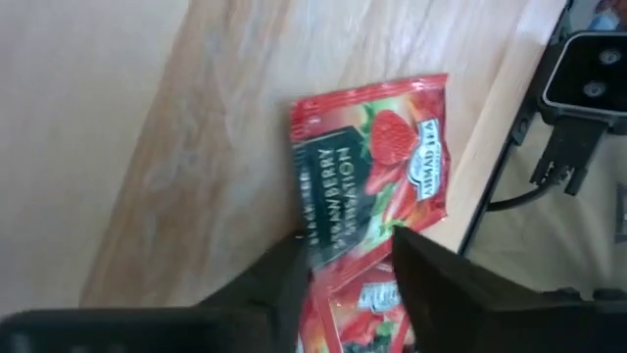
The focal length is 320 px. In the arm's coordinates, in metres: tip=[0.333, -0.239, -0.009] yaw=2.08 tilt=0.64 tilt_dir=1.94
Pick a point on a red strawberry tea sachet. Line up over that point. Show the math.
Red strawberry tea sachet: at (367, 161)
Where the gripper would land: (345, 235)
Error right in the image ≈ 0.002 m
Error up in the image ≈ 0.029 m
Image right, in the arm's axes = (cos(yaw), sin(yaw)) = (cos(2.08), sin(2.08)) = (-0.487, 0.873)
Image up, in the arm's axes = (-sin(yaw), cos(yaw)) = (-0.873, -0.487)
Move = error right × image right + error up × image up = 0.002 × (-0.487, 0.873) + 0.029 × (-0.873, -0.487) = (-0.026, -0.012) m
New position = tip + move = (0.333, -0.239) + (-0.026, -0.012) = (0.307, -0.251) m
Distance to move = √((-0.026)² + (-0.012)²) = 0.029 m
Lined up before moving (within 0.02 m)? 0.029 ≥ 0.02, so no
